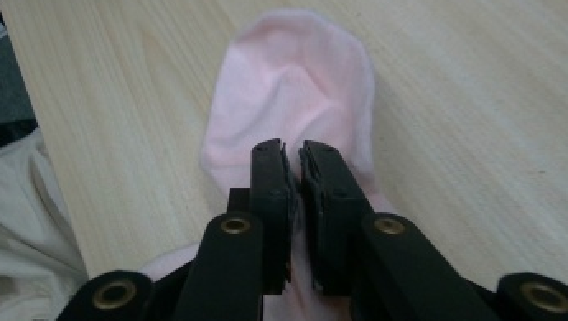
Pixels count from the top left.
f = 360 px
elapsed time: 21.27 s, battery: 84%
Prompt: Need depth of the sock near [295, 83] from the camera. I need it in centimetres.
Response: 13.5

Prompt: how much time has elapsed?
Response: 21.27 s have elapsed.

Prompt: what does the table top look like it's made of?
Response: it looks like light wood or a wood-grain laminate.

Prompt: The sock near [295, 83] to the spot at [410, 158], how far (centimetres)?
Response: 5.1

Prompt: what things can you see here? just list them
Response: pink sock, table, black gripper, some pale fabric at the left edge

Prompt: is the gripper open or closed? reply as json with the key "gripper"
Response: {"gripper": "closed"}

